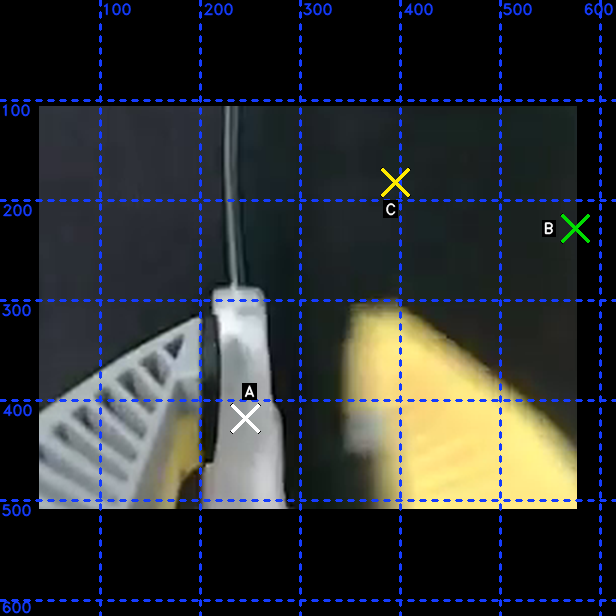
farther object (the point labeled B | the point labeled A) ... the point labeled B
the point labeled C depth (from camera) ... 16.2cm
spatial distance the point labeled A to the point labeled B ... 7.8cm
